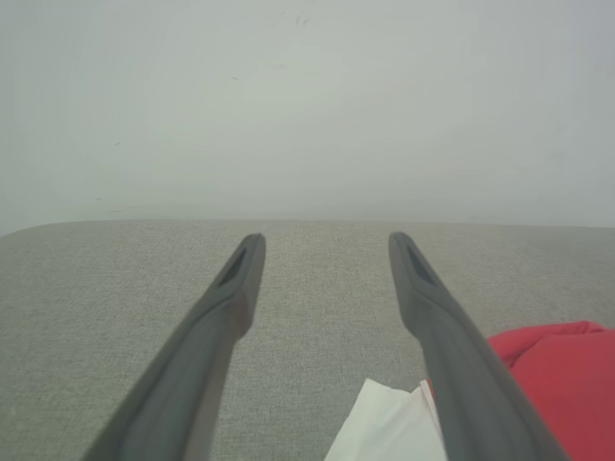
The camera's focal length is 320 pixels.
| camera range to the pale wall at pixel (341, 97) | 53.1cm |
| the red garment at pixel (583, 385) range from camera | 18.5cm |
| viewer distance to the spot at (575, 29) | 47.2cm |
| extra camera distance the spot at (371, 68) compared to the spot at (581, 292) | 19.2cm |
| farther of the spot at (125, 274) and the spot at (331, 195) | the spot at (331, 195) |
